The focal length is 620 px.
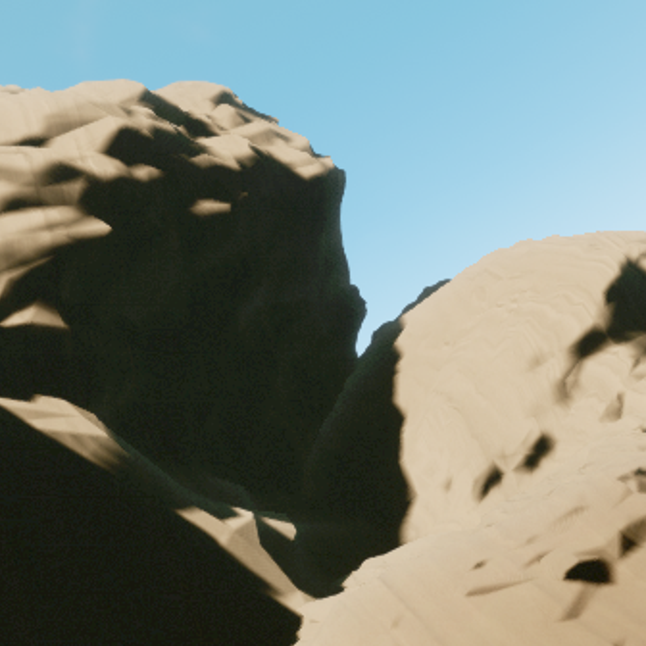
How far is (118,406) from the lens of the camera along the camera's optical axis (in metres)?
23.8

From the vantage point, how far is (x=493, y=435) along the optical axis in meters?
21.4

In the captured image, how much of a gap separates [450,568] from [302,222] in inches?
1010

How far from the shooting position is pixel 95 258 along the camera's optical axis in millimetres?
24676

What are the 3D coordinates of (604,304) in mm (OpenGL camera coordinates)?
(10940, 724, -23130)

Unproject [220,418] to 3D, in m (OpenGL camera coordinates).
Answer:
(-4.41, -4.10, -27.43)

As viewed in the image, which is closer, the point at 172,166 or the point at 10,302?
the point at 10,302

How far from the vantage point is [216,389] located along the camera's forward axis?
2814 centimetres

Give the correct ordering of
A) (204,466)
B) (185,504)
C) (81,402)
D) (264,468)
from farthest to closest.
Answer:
(264,468), (204,466), (81,402), (185,504)

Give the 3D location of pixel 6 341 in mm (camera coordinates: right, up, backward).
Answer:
(-10224, -549, -20819)

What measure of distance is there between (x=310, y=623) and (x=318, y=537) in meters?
5.69

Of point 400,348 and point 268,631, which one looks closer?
point 268,631

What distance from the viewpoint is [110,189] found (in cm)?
2731

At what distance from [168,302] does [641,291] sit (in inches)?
813

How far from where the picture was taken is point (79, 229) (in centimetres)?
2422

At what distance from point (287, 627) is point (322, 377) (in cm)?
1812

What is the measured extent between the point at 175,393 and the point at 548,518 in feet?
54.2

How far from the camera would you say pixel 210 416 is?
26916 millimetres

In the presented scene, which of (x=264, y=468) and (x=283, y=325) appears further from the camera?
(x=283, y=325)

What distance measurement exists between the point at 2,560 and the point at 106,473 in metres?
3.15

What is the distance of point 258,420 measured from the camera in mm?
28421

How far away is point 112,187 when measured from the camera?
27.6 m

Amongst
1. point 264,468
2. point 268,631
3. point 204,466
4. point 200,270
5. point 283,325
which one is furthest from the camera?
point 283,325
